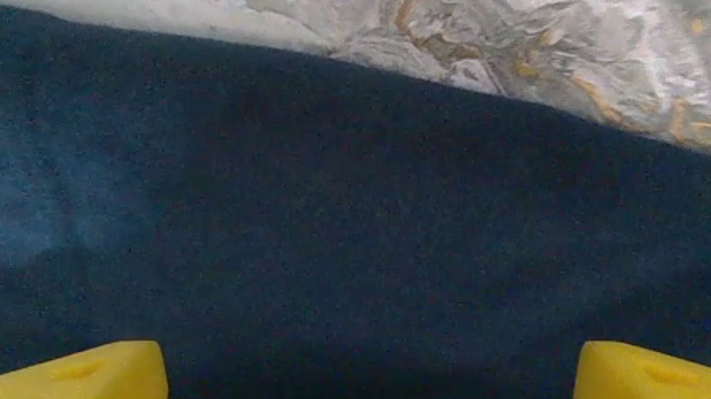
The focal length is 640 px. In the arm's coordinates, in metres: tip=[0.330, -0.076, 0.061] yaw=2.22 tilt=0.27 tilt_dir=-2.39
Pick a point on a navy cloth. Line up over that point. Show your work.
Navy cloth: pixel (319, 188)
Going straight down, the gripper lands at: (373, 293)
Gap right in the image ~ -0.009 m
Gap up in the image ~ 0.021 m
Image right, in the arm's axes = (cos(yaw), sin(yaw)) = (cos(2.22), sin(2.22)) = (-0.605, 0.797)
Image up, in the arm's axes = (-sin(yaw), cos(yaw)) = (-0.797, -0.605)
Move = gap right * image right + gap up * image up = -0.009 * (-0.605, 0.797) + 0.021 * (-0.797, -0.605) = (-0.011, -0.020) m
Goal = tip + move = (0.330, -0.076) + (-0.011, -0.020) = (0.319, -0.096) m
Distance to move = sqrt((-0.011)**2 + (-0.020)**2) = 0.023 m
Lined up to begin with (within 0.02 m)? 0.023 >= 0.02, so no
